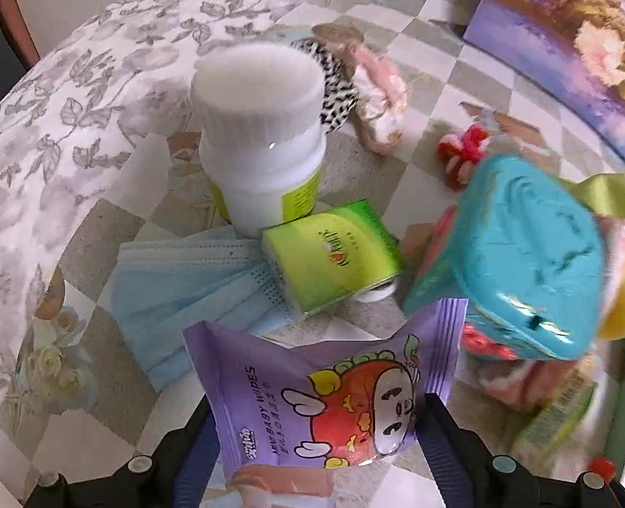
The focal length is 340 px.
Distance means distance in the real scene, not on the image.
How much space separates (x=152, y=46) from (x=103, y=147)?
5.73 inches

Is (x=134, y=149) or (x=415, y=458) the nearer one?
(x=415, y=458)

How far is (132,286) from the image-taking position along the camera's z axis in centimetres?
15.4

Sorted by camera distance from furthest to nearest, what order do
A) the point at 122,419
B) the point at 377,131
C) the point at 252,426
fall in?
the point at 377,131 → the point at 122,419 → the point at 252,426

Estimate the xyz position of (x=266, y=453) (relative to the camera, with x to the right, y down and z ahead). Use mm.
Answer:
(-16, 67, 99)

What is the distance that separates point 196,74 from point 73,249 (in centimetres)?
15.3

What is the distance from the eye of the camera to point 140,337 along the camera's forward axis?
0.147 metres

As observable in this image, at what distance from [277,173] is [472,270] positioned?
0.084 meters

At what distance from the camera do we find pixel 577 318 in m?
0.104

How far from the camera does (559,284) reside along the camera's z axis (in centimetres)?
10.7

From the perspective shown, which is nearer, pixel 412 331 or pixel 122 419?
pixel 412 331

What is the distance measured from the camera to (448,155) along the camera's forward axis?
22.0cm

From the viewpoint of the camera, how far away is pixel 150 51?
27.0 cm

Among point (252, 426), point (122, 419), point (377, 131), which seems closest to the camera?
point (252, 426)

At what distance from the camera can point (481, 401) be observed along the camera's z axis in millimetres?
169

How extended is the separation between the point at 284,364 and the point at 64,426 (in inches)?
6.84

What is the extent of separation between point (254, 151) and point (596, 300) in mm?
157

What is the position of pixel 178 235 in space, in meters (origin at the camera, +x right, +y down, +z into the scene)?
(-0.082, -0.013, 0.195)

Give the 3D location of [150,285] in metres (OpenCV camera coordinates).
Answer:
(-0.082, 0.014, 0.156)

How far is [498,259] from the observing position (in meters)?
0.109

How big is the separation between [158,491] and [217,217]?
165 millimetres

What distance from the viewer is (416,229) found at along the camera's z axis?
0.680ft

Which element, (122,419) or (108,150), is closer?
(122,419)
